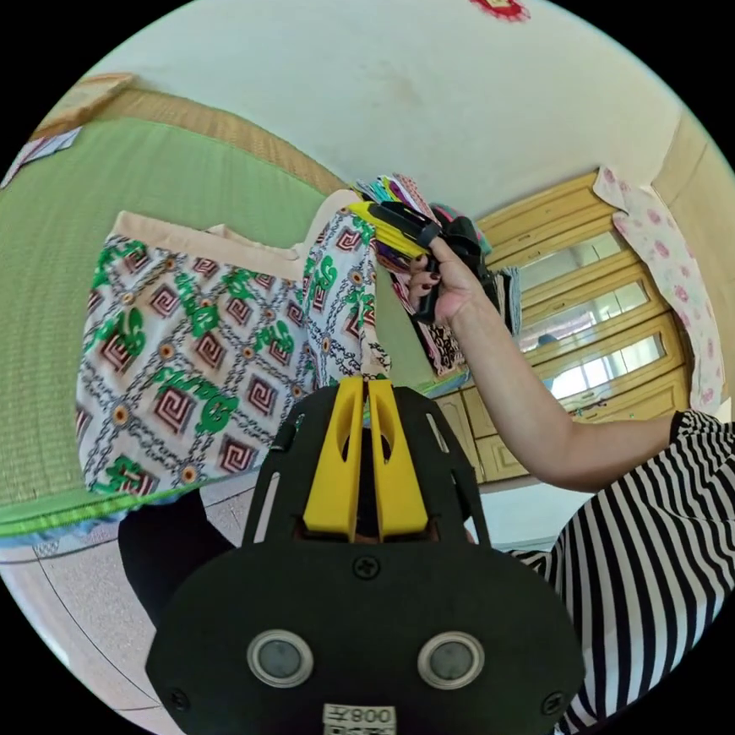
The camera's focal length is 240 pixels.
Q: Compute the depth of the surface at <180, 272> in camera coordinates.
A: 28.2 cm
Q: Which one is more in the foreground, the surface at <301, 381> or the surface at <332, 528>?
A: The surface at <332, 528>
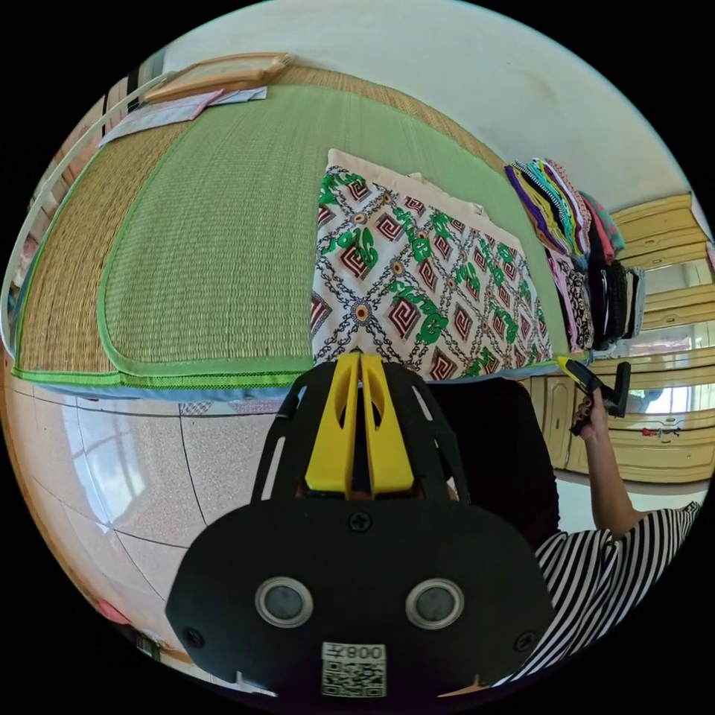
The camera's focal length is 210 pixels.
Q: Compute the depth of the surface at <452, 201> in camera coordinates.
A: 37.3 cm
Q: Which one is more in the foreground, the surface at <278, 281> or the surface at <207, 417>?
A: The surface at <278, 281>
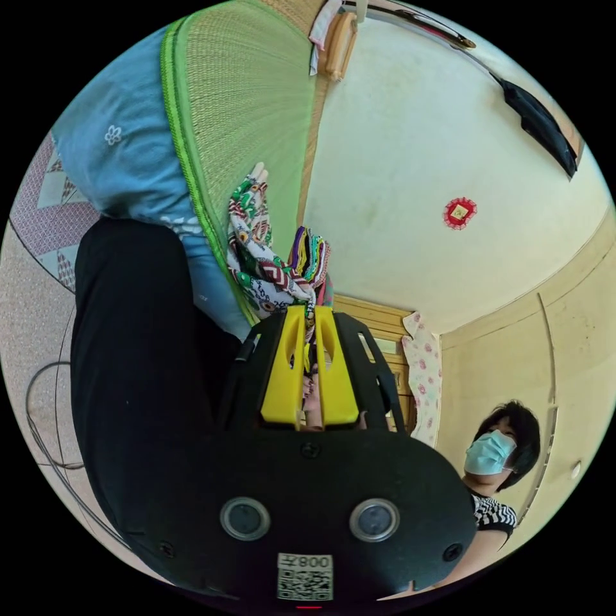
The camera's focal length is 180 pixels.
Q: Compute the depth of the surface at <465, 369> in camera coordinates.
A: 224.5 cm
Q: Which one is more in the foreground, the surface at <353, 181> or the surface at <392, 242>?
A: The surface at <353, 181>
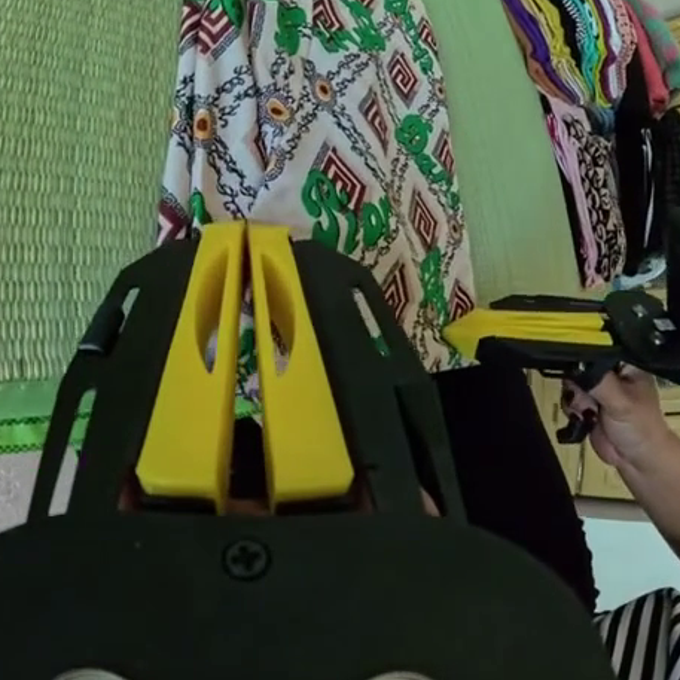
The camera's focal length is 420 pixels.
Q: Compute the depth of the surface at <87, 116> in camera coordinates.
A: 17.4 cm
Q: Which one is more in the foreground, the surface at <406, 281> or the surface at <11, 418>?
A: The surface at <11, 418>
